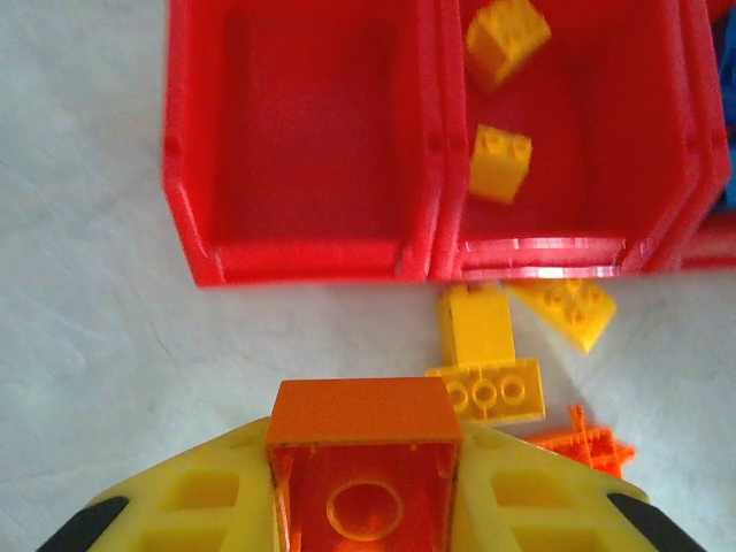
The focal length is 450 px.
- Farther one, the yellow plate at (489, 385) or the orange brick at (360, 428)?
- The yellow plate.
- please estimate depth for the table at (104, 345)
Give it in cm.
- Approx. 25.1 centimeters.
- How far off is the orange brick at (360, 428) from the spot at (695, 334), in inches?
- Approx. 11.6 inches.
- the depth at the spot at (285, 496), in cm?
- Approx. 6.3 centimeters.
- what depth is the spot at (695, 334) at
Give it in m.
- Approx. 0.281 meters.
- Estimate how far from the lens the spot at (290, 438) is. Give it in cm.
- Approx. 7.2 centimeters.
